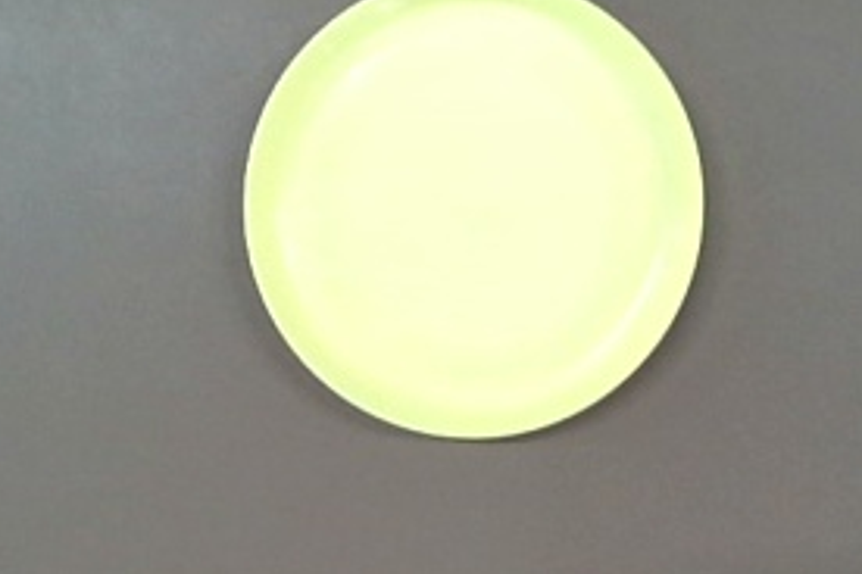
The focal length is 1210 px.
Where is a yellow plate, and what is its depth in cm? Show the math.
Position in the image: (473, 157)
Edge pixels: (245, 205), (701, 205)
Apparent size = 701 − 245 = 456 px
Real size ≈ 18.4 cm
Depth = focal length × real size / apparent size = 1210 × 18.4 / 456 = 48.8 cm
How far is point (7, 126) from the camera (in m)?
0.503
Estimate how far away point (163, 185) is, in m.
0.505
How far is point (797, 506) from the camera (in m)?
0.513
